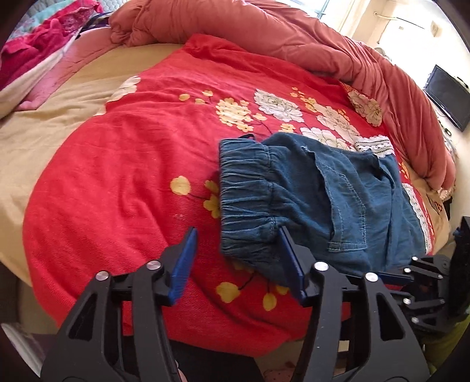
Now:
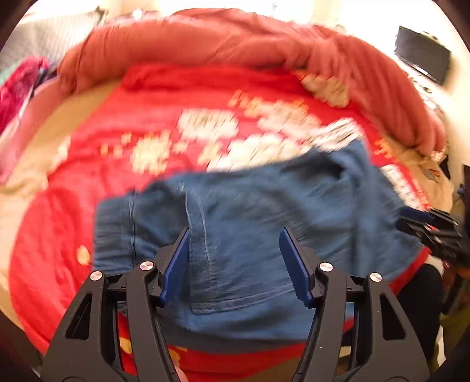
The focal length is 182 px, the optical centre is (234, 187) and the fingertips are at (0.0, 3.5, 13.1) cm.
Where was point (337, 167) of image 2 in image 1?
[379, 171]
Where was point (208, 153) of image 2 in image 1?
[285, 130]
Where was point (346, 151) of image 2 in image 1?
[383, 161]
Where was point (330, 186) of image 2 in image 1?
[378, 183]
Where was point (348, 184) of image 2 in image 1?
[389, 186]
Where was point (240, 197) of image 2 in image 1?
[331, 168]
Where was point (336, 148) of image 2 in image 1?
[378, 157]
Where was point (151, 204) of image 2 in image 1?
[282, 155]
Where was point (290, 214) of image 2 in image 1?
[357, 194]
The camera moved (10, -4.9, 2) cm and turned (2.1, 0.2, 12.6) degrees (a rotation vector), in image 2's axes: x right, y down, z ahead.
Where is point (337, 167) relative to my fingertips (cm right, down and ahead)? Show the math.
Same point in image 1: (379, 171)
Lens distortion: too large to triangulate
Depth ≈ 22.9 cm
Right of the camera ≈ 14.7 cm
Down from the camera ≈ -2.9 cm
Offset = (right, down, depth) − fingertips = (14.7, -2.9, 22.9) − (0.0, 3.5, 13.1) = (14.7, -6.4, 9.8) cm
Between the fingers? no
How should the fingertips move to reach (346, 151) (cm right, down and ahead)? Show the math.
Same point in image 1: (383, 161)
Lens distortion: too large to triangulate
Depth ≈ 25.4 cm
Right of the camera ≈ 18.4 cm
Down from the camera ≈ -6.0 cm
Offset = (right, down, depth) − fingertips = (18.4, -6.0, 25.4) − (0.0, 3.5, 13.1) = (18.4, -9.5, 12.3) cm
Between the fingers? no
